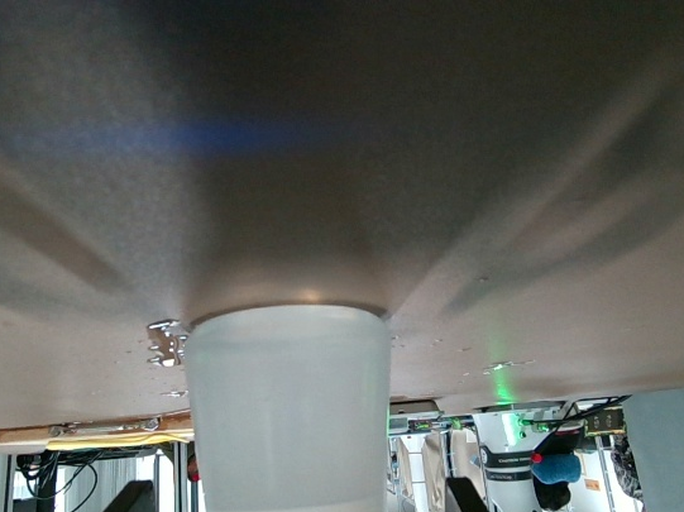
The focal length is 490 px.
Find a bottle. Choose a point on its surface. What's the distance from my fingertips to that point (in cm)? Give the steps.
Where the fingertips would meet: pixel (302, 483), depth ≈ 16.4 cm
Bottle: pixel (291, 444), depth ≈ 13.6 cm
Forward = object depth - fingertip depth = 13.6 - 16.4 = -2.8 cm
Right of the fingertips ≈ -0.1 cm
Down from the fingertips ≈ -2.1 cm
Total distance = √(forward² + right² + down²) = √((-2.8)² + (-0.1)² + (-2.1)²) = 3.5 cm
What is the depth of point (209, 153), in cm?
6.9
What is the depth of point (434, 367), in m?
0.332
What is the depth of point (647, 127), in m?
0.070
